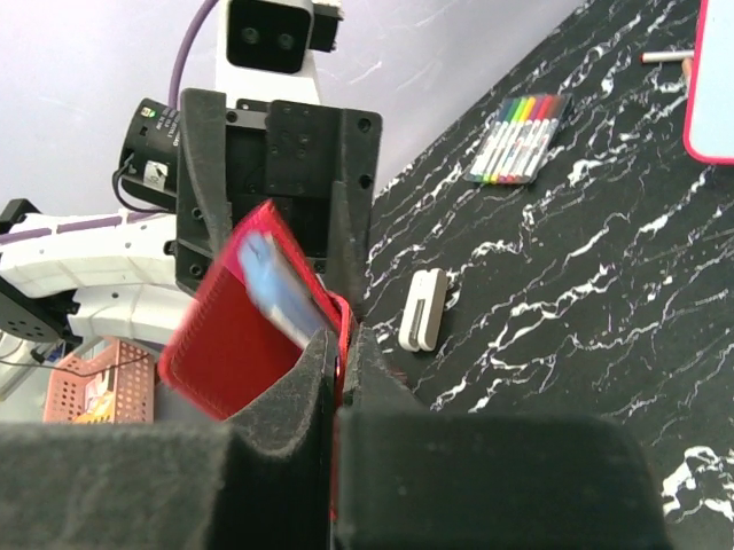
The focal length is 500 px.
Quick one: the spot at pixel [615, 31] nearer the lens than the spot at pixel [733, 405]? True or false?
false
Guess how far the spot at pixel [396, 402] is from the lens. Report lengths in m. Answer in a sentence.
The distance between the lens and the spot at pixel [396, 402] is 0.086 m.
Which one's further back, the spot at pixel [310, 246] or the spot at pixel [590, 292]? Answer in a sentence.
Checking the spot at pixel [310, 246] against the spot at pixel [590, 292], the farther from the camera turns out to be the spot at pixel [590, 292].
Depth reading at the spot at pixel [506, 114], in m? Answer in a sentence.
Measured from the camera, the spot at pixel [506, 114] is 0.709 m away.
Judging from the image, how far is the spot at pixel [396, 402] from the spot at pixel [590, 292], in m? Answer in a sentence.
The estimated distance from the spot at pixel [590, 292] to the spot at pixel [396, 402] is 0.479 m.
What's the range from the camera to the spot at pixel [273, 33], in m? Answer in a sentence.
The distance between the lens and the spot at pixel [273, 33] is 0.249 m.
